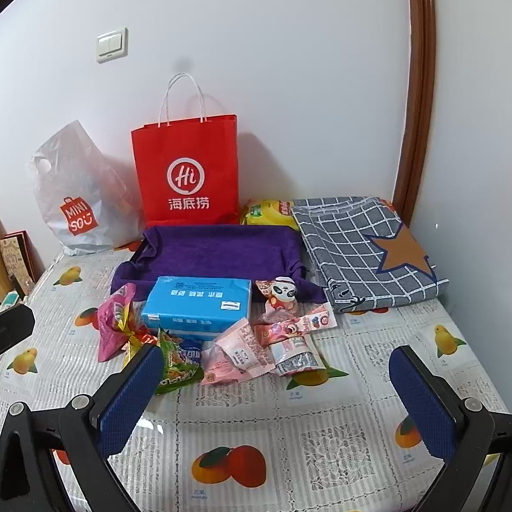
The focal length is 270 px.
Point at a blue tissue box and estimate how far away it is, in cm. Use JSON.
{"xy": [196, 308], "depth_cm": 35.3}
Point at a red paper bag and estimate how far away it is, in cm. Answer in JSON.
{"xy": [186, 160], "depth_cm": 50.0}
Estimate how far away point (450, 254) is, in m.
0.560
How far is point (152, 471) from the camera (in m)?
0.211
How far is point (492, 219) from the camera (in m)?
0.409
